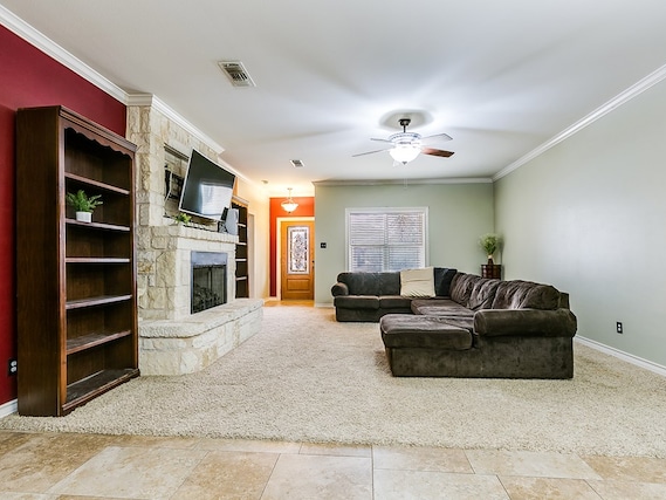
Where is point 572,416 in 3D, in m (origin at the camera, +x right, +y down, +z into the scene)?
(1.53, 1.06, 2.40)

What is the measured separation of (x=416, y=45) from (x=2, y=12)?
274cm

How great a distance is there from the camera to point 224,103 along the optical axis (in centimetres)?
387

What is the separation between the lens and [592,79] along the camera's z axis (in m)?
3.32

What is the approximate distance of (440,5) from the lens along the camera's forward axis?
2.35 m

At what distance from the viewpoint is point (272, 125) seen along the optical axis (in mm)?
4502

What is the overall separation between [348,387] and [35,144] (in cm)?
280

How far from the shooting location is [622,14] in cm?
243

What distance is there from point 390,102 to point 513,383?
9.28ft

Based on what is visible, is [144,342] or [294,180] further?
[294,180]

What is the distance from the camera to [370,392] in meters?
2.86

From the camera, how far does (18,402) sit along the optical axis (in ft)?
8.28

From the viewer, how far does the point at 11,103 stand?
256 centimetres

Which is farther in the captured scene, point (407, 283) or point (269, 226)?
point (269, 226)

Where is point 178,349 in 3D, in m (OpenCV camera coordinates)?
(-1.37, 0.89, 3.37)

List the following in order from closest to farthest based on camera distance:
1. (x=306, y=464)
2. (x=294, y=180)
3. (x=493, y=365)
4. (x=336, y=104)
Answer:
1. (x=306, y=464)
2. (x=493, y=365)
3. (x=336, y=104)
4. (x=294, y=180)

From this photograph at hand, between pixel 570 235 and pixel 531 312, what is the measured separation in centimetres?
209

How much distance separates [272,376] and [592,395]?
2507 millimetres

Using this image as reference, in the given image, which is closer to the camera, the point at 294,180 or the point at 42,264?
the point at 42,264

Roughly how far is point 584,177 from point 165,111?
474 centimetres

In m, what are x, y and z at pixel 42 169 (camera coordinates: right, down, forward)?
(-1.93, -0.54, 2.53)

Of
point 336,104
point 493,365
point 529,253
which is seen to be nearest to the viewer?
point 493,365

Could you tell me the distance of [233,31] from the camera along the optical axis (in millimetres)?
2634
